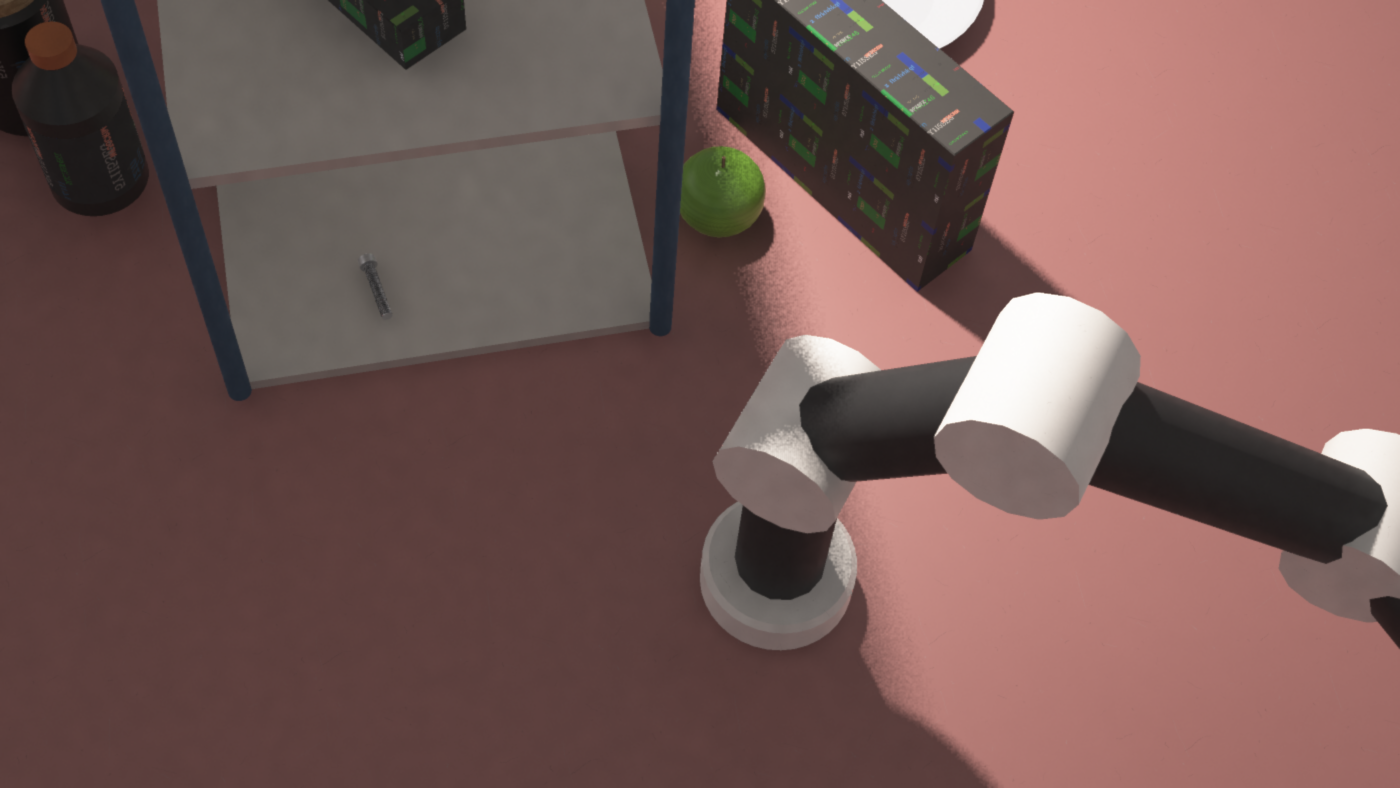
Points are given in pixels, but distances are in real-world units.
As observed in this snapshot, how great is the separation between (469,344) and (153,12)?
39.2cm

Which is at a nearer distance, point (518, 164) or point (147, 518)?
point (147, 518)

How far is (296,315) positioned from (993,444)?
587 mm

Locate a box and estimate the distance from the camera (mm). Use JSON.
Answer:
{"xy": [866, 123], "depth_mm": 1270}

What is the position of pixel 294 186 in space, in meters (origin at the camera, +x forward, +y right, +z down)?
(1.355, -0.290, -0.149)

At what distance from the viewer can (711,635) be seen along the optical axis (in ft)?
3.962

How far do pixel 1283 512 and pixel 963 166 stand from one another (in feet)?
1.132

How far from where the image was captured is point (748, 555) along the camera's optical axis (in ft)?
3.795

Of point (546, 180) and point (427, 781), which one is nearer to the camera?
point (427, 781)

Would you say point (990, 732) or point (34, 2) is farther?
point (34, 2)

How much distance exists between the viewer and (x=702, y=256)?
1355 millimetres

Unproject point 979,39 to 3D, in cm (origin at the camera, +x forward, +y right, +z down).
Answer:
(147.1, 21.7, -27.6)

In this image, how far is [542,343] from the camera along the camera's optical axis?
1309 mm

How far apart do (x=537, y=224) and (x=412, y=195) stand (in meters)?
0.093

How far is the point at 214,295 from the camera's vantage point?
1.167 m

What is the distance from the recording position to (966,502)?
1265mm

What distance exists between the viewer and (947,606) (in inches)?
48.28

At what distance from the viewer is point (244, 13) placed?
1.140 metres
